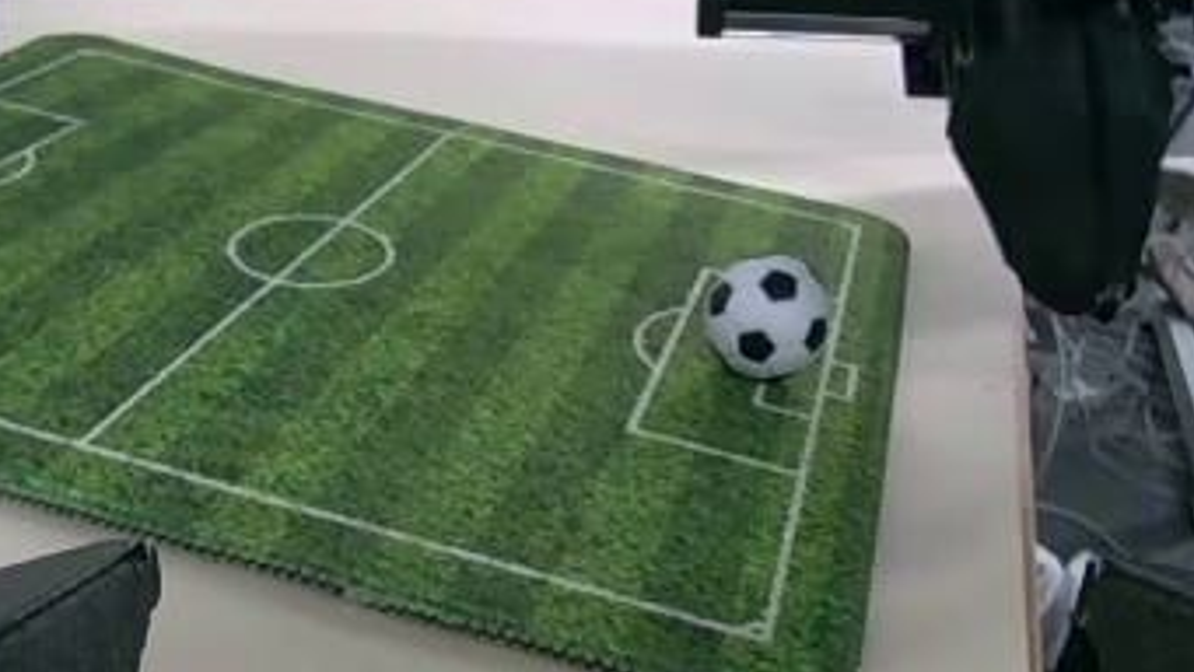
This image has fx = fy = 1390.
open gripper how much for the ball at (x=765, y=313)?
2.2cm
